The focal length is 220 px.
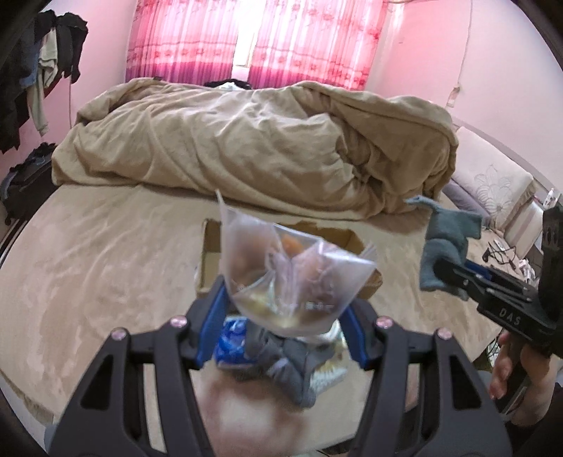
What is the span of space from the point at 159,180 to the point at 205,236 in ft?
0.83

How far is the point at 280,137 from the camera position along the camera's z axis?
43.7 cm

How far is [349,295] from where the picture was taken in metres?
0.09

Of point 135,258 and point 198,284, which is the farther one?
point 135,258

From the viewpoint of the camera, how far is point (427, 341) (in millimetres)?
63

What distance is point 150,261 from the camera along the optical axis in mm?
301

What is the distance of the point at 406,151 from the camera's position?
1.343ft

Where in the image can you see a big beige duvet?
(246, 141)

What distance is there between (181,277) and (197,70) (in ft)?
8.69

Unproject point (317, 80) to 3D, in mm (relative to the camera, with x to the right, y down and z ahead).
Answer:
(477, -1873, 2263)

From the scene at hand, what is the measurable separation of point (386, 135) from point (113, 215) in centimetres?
61.5

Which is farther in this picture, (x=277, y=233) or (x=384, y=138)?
(x=384, y=138)

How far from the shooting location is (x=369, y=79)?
2.37 meters

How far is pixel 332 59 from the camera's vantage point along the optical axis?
2080mm

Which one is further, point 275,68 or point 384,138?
point 275,68

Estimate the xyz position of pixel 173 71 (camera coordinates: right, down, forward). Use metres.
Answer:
(-1.264, -1.855, 1.831)

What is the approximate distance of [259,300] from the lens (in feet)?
0.29

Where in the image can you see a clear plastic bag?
(292, 271)

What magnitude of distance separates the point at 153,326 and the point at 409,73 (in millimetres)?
2938
